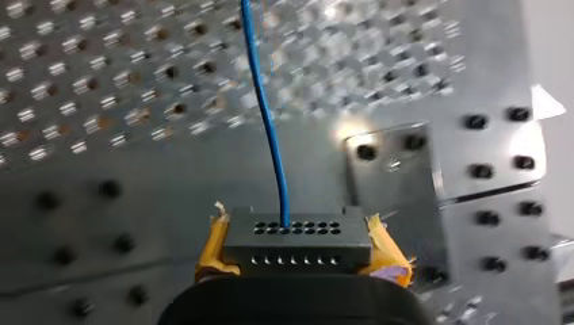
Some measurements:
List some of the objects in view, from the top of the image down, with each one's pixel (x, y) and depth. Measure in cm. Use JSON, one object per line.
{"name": "black bolt", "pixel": [517, 114], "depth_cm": 24.7}
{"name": "black bolt", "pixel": [474, 122], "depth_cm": 24.4}
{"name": "perforated metal sheet", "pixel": [123, 123], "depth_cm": 21.1}
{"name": "black bolt", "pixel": [412, 142], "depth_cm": 23.4}
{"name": "black bolt", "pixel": [367, 152], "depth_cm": 23.2}
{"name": "black bolt", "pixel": [527, 163], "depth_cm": 25.2}
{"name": "black bolt", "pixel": [479, 171], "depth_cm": 24.8}
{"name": "black bolt", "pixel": [110, 188], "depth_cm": 21.3}
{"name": "black bolt", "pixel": [46, 201], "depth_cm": 20.8}
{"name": "black bolt", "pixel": [534, 209], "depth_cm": 25.6}
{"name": "black bolt", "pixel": [490, 218], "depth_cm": 25.2}
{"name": "black bolt", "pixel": [125, 243], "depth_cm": 21.7}
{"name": "black bolt", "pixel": [539, 253], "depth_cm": 25.9}
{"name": "black bolt", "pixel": [62, 256], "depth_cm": 21.2}
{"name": "black bolt", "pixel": [496, 264], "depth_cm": 25.4}
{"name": "black bolt", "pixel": [138, 295], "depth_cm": 22.1}
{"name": "black bolt", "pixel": [83, 308], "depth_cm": 21.7}

